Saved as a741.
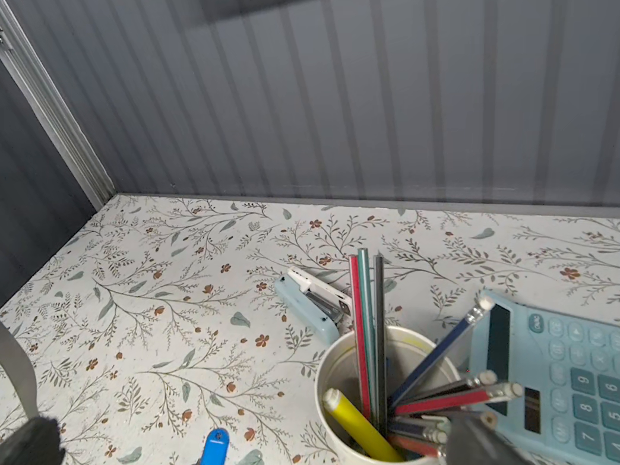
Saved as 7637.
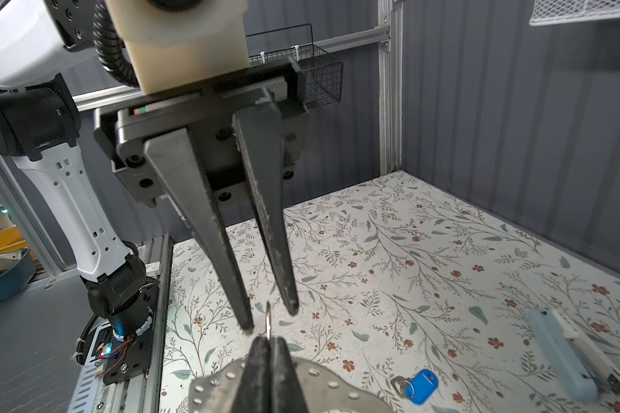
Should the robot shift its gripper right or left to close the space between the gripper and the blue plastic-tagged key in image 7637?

Right

